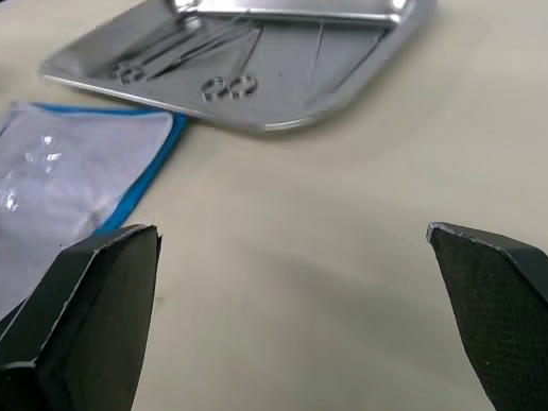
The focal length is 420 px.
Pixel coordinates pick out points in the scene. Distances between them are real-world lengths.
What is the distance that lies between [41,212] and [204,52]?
201 mm

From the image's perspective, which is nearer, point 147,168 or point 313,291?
point 313,291

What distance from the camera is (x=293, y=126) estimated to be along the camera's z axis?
229 mm

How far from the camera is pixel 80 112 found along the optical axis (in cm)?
29.5

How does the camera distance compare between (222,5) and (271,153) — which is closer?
(271,153)

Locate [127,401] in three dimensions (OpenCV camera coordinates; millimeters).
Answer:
(-28, 37, 76)

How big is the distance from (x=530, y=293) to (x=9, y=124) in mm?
355

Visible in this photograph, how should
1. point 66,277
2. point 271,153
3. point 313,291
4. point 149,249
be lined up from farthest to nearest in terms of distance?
1. point 271,153
2. point 313,291
3. point 149,249
4. point 66,277

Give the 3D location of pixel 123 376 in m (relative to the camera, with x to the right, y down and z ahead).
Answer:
(-0.027, 0.031, 0.074)

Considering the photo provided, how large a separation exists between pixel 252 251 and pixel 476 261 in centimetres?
11.6

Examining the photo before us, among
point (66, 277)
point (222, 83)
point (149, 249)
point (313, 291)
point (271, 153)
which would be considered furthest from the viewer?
point (222, 83)

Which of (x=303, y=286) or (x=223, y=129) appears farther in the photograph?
(x=223, y=129)

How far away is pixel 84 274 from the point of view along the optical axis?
0.06 metres

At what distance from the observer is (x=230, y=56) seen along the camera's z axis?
13.34 inches

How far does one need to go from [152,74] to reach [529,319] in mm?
333

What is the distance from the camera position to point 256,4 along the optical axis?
391 millimetres

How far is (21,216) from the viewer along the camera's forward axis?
23.0cm

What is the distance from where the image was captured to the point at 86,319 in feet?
0.20

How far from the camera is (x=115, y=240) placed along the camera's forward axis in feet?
0.25

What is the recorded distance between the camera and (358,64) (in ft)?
0.93

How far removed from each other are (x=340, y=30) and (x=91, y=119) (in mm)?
205

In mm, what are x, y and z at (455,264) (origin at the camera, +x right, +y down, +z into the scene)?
(39, 13, 92)

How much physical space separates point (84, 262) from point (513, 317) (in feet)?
0.24
